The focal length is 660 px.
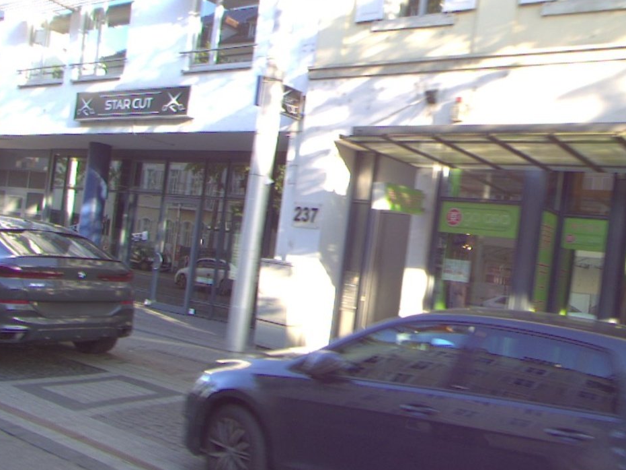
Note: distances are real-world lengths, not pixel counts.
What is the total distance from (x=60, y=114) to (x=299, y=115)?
7751mm

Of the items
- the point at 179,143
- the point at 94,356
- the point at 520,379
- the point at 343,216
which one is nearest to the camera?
the point at 520,379

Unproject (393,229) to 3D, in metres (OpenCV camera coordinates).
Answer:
(1.58, -0.10, 13.01)

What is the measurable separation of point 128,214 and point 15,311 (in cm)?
954

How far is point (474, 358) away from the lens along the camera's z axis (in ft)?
12.6

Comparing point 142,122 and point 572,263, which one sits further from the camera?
point 142,122

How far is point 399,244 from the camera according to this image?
1308 cm

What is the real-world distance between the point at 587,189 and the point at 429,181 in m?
3.48

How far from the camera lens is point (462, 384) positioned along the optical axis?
3816mm

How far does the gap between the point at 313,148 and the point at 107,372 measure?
15.8ft

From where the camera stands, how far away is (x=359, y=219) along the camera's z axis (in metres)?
11.8

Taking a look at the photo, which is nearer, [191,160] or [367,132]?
[367,132]

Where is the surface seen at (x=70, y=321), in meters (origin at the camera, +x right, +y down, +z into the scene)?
(-2.76, 1.00, 8.43)

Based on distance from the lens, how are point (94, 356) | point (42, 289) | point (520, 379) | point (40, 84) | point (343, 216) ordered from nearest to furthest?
1. point (520, 379)
2. point (42, 289)
3. point (94, 356)
4. point (343, 216)
5. point (40, 84)

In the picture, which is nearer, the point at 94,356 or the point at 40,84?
the point at 94,356

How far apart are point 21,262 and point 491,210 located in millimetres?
5792

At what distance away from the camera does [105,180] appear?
17.6 m

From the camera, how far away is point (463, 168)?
936cm

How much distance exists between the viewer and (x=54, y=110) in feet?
56.6

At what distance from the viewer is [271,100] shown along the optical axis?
8238 millimetres

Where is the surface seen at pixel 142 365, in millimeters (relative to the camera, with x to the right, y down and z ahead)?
(-2157, 1661, 9187)

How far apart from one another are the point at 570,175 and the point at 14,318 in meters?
7.27

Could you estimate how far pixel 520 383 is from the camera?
3.61m
